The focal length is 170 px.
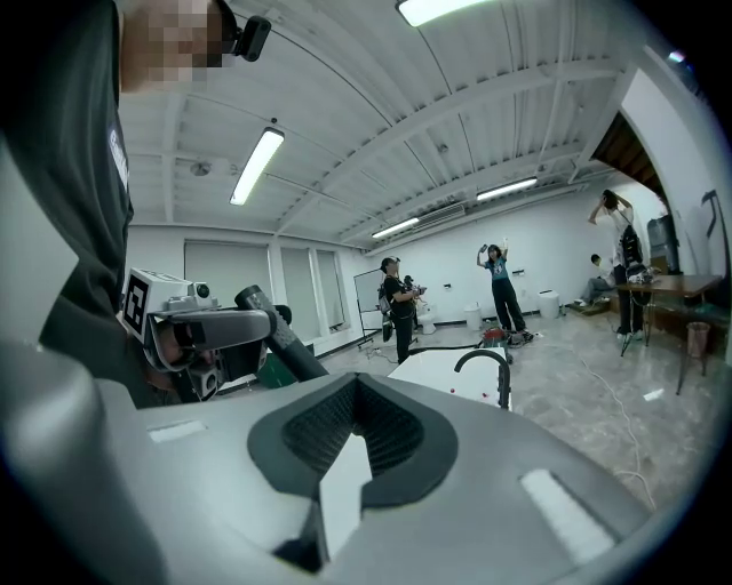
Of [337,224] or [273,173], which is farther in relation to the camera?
[337,224]

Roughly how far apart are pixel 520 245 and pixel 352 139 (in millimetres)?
4219

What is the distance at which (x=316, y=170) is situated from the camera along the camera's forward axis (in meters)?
2.103

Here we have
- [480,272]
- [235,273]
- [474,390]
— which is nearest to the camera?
[474,390]

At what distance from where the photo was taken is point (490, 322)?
139.83 inches

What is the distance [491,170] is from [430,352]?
3.223 metres

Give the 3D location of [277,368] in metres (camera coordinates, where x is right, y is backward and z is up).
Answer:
(-1.373, -2.438, -1.303)

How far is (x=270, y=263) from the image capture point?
3.366 m

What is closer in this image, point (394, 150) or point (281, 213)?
point (394, 150)

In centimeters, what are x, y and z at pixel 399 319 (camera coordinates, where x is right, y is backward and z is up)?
(53.1, -245.4, -47.0)

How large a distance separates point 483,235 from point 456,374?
3931 millimetres

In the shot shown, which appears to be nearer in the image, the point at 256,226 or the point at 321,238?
the point at 256,226

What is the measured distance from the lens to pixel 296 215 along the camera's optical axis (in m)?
2.785

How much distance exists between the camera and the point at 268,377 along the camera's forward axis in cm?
240.0

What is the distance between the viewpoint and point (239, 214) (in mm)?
2548

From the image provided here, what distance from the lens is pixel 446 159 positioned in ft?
7.030

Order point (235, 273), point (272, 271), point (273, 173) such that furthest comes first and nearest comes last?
point (272, 271), point (235, 273), point (273, 173)

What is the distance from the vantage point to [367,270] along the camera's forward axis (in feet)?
18.382

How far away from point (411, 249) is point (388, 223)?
1.301 metres

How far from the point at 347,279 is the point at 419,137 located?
3.793 metres

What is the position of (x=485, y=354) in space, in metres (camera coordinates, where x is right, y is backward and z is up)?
(0.452, -0.534, -0.251)

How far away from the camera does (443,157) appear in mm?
2094

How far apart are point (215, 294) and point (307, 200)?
231.4 cm
